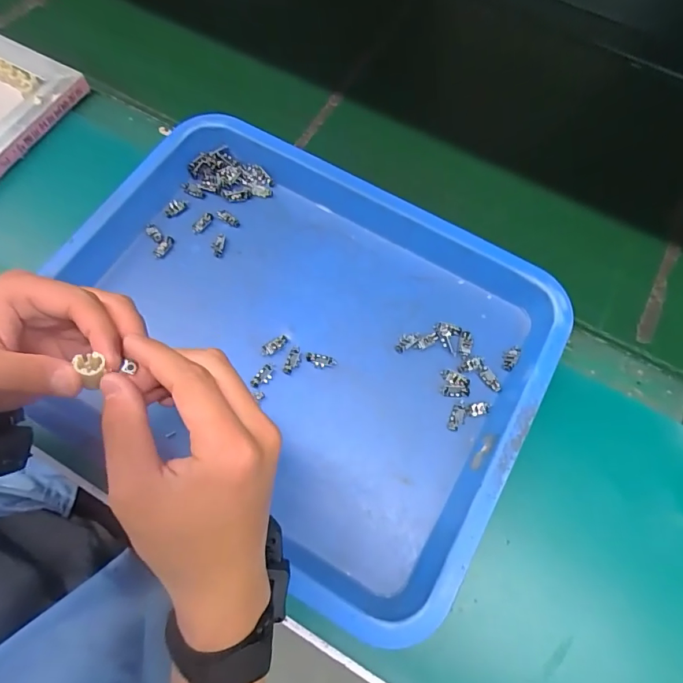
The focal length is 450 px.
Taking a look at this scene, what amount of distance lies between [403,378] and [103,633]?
0.296 metres

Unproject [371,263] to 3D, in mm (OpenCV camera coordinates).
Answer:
(31, -79, 457)

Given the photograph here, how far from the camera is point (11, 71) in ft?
1.692

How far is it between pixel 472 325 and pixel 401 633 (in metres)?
0.265

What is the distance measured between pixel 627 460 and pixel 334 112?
1.580 ft

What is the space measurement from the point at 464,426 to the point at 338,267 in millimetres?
195

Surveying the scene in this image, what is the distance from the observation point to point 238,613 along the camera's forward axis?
0.760 ft

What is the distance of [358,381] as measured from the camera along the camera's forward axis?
408 millimetres

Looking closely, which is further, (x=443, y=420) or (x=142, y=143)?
(x=142, y=143)

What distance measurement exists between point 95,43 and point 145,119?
14.8 centimetres

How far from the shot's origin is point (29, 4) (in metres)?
0.602

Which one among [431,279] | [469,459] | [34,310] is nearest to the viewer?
[34,310]

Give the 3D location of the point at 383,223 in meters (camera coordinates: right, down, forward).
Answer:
(0.043, -0.119, 0.458)

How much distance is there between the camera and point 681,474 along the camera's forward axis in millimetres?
395

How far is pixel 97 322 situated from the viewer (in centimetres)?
24.8

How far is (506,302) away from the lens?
0.441m

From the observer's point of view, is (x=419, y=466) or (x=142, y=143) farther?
(x=142, y=143)

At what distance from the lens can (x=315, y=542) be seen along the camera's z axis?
0.367 metres

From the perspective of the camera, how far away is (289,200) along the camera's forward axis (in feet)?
1.586

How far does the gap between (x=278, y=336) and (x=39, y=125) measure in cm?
36.6

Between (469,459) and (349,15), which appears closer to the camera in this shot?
(469,459)

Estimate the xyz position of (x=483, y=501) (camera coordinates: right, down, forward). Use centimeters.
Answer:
(10.9, 12.3, 34.6)

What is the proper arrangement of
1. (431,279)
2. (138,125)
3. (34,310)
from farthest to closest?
(138,125)
(431,279)
(34,310)
